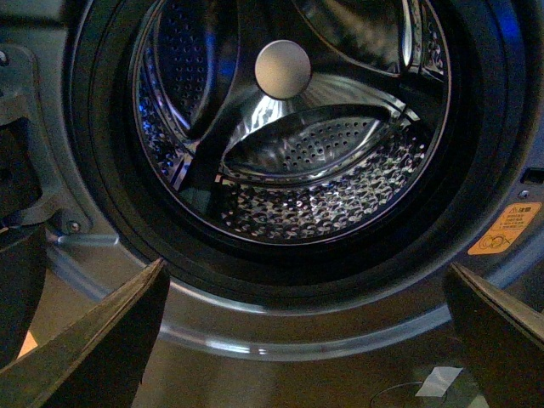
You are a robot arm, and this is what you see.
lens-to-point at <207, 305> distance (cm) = 36.3
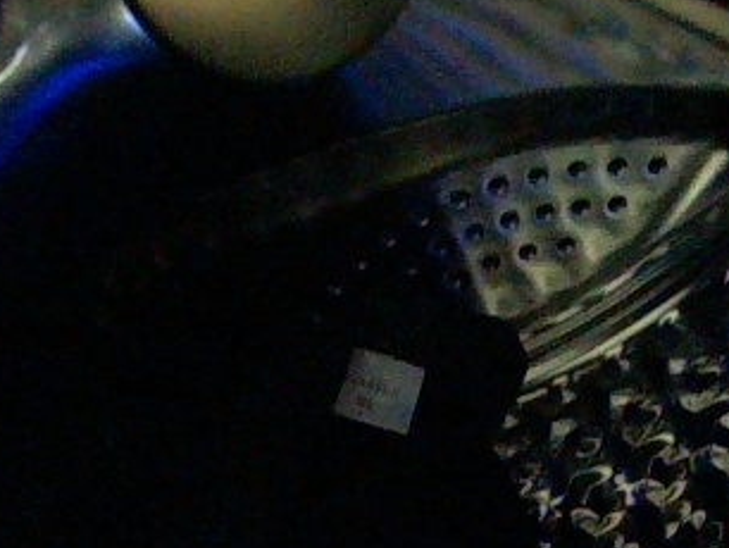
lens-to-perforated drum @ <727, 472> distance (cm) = 38.5
